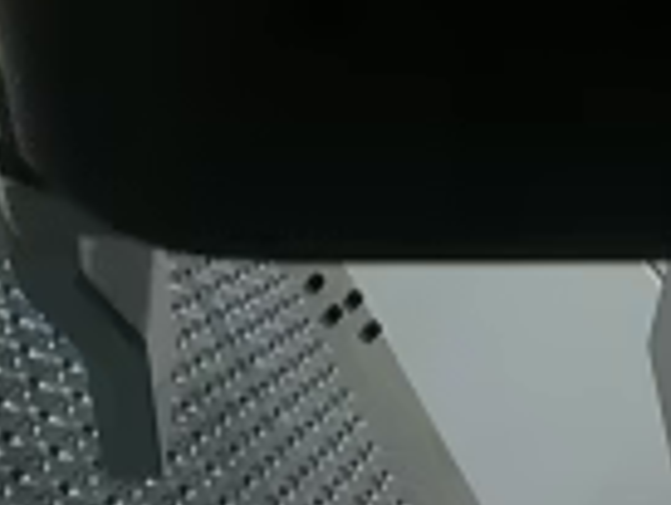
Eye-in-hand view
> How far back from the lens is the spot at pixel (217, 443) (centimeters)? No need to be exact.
Its depth is about 62 centimeters.
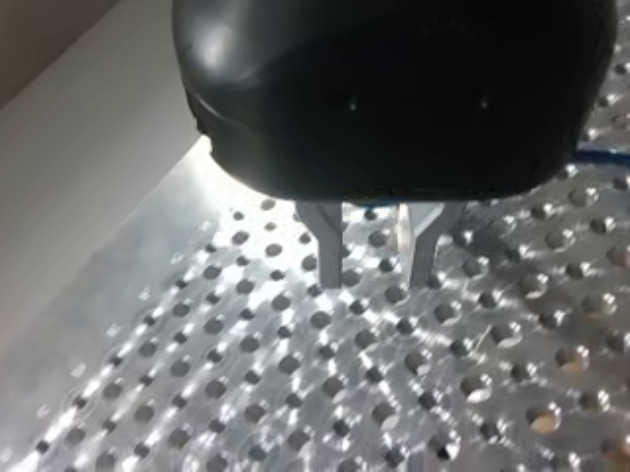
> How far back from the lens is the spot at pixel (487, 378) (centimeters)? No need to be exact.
Its depth is about 18 centimeters.
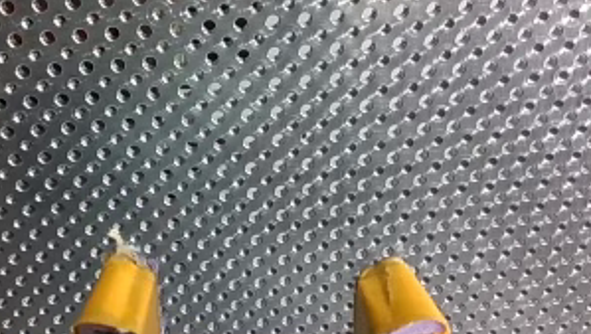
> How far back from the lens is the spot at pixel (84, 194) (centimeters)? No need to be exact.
Its depth is about 41 centimeters.
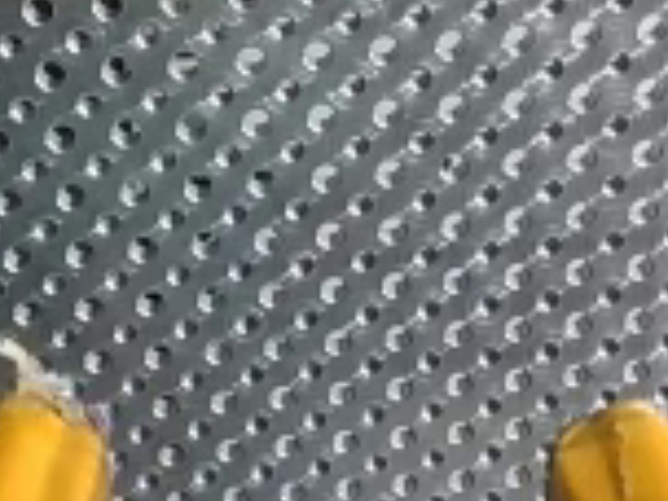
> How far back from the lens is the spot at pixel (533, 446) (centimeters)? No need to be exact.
Its depth is about 46 centimeters.
